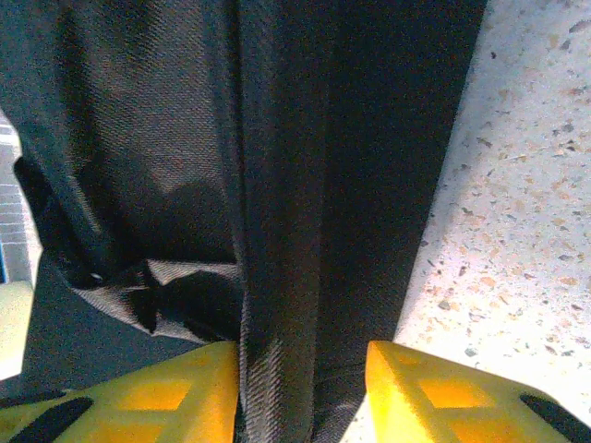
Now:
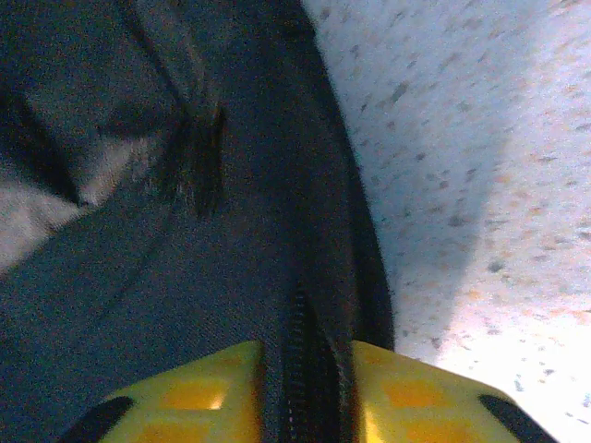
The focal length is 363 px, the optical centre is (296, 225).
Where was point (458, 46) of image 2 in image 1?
[470, 158]
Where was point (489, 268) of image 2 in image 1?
[465, 351]
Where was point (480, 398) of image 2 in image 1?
on the gripper
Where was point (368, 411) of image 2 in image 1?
on the gripper
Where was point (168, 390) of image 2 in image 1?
on the gripper
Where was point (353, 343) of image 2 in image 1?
on the gripper
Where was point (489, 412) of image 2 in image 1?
on the gripper
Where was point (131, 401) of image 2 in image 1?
on the gripper
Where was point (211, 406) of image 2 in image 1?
on the gripper
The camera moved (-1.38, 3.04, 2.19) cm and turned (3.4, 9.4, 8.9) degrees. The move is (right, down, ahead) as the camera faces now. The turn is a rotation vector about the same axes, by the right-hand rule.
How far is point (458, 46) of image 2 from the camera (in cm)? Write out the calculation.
Match in image 1: (470, 158)
Lens distortion: small
Corrected for the turn = (470, 158) rotated by (-3.4, -9.4, -8.9) degrees = (391, 163)
Disparity in y = 163 - 46 = 117 px
Pixels from centre = 163 - 225 = -62 px
Depth = (focal length * move down - pixels from centre * move ahead) / disparity = (363 * 3.04 - (-62) * 2.19) / 117 = (1103.52 - (-135.78)) / 117 = 1239.3 / 117 = 10.6 cm
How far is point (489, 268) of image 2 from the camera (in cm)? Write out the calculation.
Match in image 1: (465, 351)
Lens distortion: small
Corrected for the turn = (465, 351) rotated by (-3.4, -9.4, -8.9) degrees = (418, 344)
Disparity in y = 344 - 268 = 76 px
Pixels from centre = 344 - 225 = 119 px
Depth = (focal length * move down - pixels from centre * move ahead) / disparity = (363 * 3.04 - 119 * 2.19) / 76 = (1103.52 - 260.61) / 76 = 842.91 / 76 = 11.1 cm
